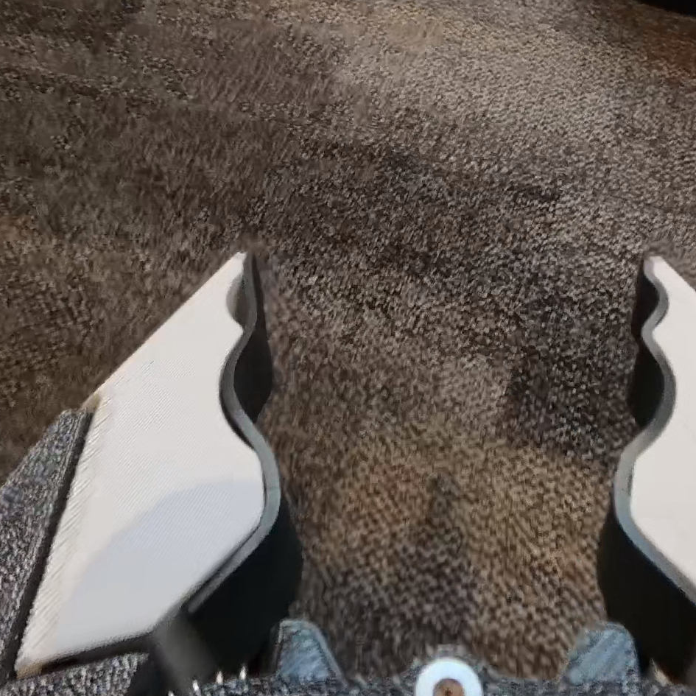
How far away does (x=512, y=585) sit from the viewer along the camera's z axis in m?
0.40

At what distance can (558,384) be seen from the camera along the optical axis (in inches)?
17.59

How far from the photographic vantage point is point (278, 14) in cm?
67.1

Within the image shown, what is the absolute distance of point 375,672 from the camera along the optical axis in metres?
0.39

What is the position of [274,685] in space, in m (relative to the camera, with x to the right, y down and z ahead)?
(-0.005, 0.030, 0.057)

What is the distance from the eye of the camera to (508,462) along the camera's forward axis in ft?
1.41

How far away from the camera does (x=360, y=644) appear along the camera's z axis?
0.40 meters

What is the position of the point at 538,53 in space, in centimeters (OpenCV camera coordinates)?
(21.3, -31.9, 59.5)

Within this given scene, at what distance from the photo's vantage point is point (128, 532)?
0.253ft

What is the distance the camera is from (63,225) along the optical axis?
0.58 metres

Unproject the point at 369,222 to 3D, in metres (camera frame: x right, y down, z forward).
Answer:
(0.029, -0.116, 0.537)

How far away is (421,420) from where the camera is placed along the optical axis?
455 mm
